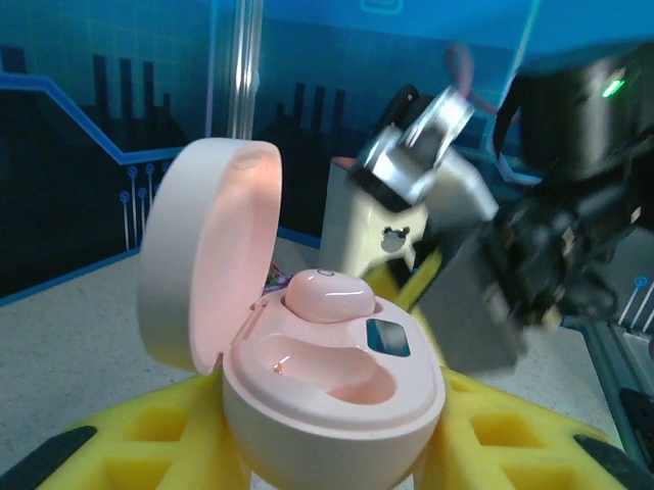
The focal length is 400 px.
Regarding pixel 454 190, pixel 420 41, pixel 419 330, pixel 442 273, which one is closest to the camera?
pixel 419 330

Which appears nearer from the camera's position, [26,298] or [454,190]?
[454,190]

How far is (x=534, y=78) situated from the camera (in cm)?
20.6

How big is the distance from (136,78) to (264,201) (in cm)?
62.8

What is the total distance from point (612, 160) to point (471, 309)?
0.120 metres

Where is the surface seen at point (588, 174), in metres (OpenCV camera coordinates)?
(0.139, -0.037, 0.209)

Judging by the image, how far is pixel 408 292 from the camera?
0.601 feet

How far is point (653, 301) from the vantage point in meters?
0.646

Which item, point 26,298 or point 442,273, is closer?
point 442,273

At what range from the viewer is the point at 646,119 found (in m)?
0.215

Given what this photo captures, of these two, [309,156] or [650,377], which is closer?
[650,377]

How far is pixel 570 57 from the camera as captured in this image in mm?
215

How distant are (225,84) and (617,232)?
0.742 m

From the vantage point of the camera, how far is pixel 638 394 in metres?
0.495

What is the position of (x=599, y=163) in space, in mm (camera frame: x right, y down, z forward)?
(143, -42, 207)

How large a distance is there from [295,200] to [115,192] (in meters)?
0.357

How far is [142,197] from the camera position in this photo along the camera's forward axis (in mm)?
682

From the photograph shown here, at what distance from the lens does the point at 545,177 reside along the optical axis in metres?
0.227

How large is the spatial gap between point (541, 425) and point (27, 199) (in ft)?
2.029

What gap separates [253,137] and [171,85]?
0.710 ft

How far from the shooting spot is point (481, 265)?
180 mm

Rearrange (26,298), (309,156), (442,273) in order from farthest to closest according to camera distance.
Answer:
(309,156) > (26,298) > (442,273)

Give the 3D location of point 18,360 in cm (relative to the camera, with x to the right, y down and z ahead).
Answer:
(-31.5, 11.9, 40.2)
